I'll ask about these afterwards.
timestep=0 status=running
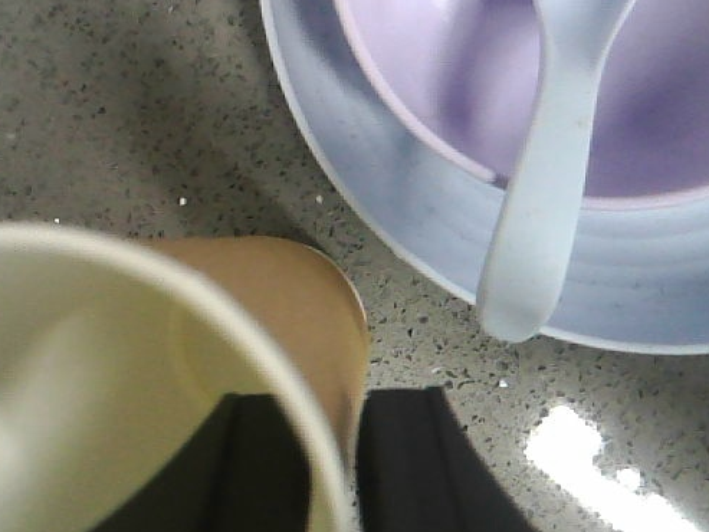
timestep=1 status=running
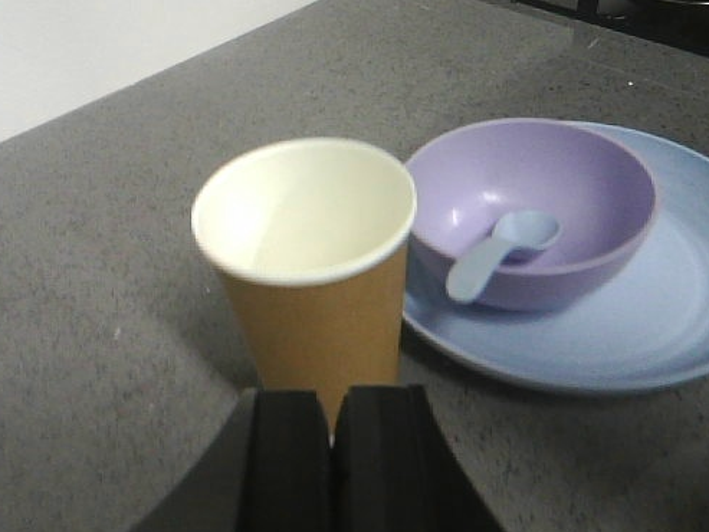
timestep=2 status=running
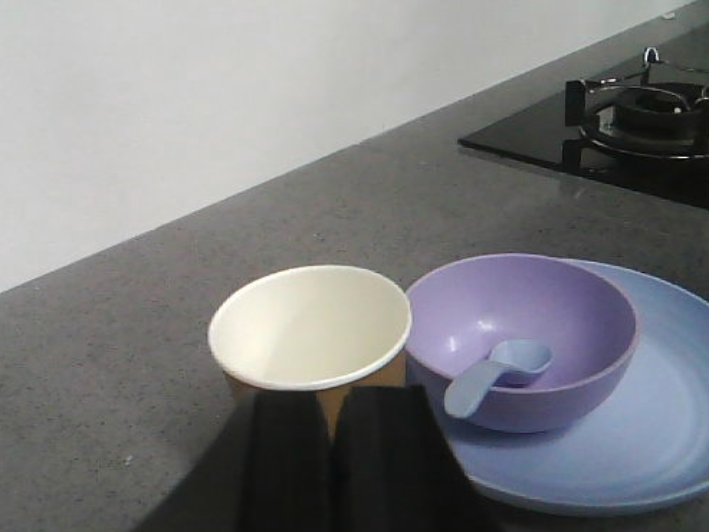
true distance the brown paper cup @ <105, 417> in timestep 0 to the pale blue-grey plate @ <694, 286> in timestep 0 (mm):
164
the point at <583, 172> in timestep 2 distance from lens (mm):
710
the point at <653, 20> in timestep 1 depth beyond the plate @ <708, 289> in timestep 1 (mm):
248
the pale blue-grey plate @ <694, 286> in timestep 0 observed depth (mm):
209
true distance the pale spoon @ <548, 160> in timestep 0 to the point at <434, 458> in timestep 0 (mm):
88
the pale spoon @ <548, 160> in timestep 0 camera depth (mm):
159
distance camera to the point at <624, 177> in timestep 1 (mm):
399
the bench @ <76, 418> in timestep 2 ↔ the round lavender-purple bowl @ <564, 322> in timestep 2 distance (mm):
322
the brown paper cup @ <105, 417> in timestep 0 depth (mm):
154
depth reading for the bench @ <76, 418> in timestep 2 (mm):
463
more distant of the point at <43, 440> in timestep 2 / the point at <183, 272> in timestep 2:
point at <183, 272> in timestep 2
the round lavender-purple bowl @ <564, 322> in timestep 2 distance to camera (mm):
456
